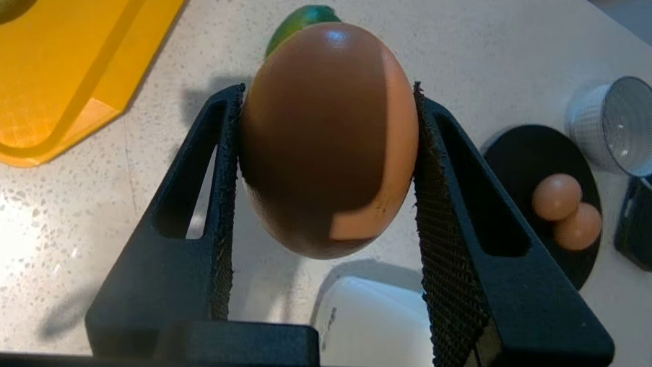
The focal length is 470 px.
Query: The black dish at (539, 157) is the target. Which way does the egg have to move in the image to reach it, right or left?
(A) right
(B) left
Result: (A) right
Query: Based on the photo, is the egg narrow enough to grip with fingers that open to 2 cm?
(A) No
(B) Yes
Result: (A) No
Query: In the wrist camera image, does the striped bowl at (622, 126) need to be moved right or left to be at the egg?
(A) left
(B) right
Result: (A) left
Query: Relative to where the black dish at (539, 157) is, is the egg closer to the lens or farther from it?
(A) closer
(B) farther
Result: (A) closer
